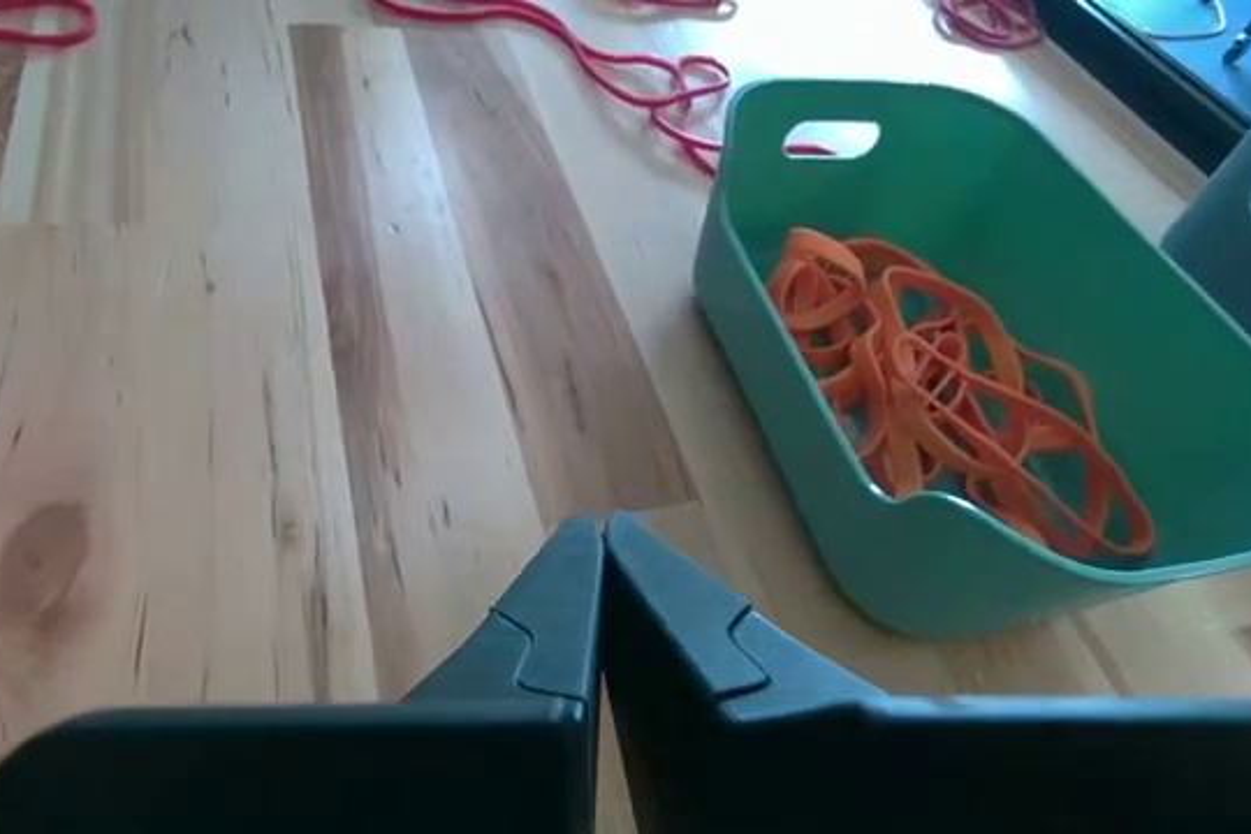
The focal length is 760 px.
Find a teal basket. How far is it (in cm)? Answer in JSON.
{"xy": [962, 188], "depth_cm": 23.8}
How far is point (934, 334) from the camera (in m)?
0.223
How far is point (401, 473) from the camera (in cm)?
18.6
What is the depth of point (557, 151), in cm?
27.4
